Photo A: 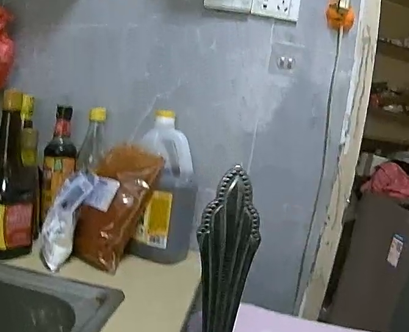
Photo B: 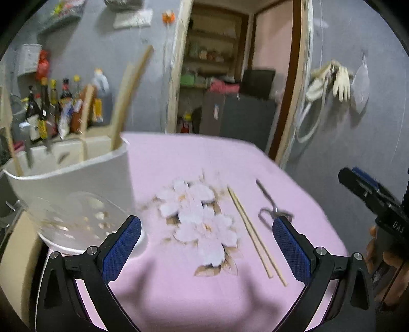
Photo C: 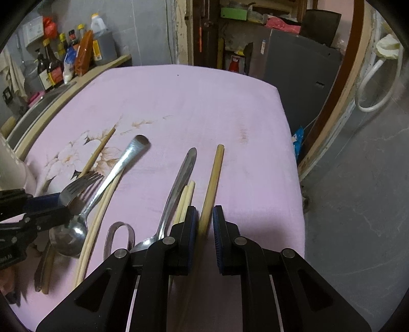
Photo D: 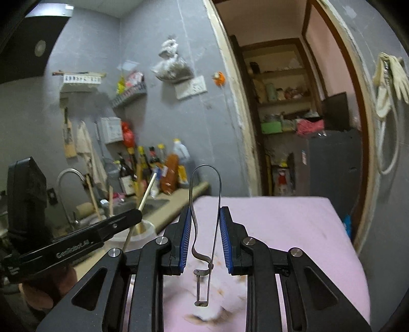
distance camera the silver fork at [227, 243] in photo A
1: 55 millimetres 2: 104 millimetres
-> 2
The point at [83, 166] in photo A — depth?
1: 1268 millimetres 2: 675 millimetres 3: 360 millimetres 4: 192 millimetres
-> 2
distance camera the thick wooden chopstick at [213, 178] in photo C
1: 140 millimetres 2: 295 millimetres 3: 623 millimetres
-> 1
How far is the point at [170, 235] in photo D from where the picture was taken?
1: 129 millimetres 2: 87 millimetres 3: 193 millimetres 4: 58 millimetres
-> 2
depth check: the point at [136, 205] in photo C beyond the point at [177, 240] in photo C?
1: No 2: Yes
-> 2
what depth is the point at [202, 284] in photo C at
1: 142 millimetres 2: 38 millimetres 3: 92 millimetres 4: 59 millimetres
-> 3
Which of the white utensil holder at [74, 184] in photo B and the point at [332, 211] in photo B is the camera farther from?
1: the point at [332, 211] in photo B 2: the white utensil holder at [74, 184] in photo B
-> 1
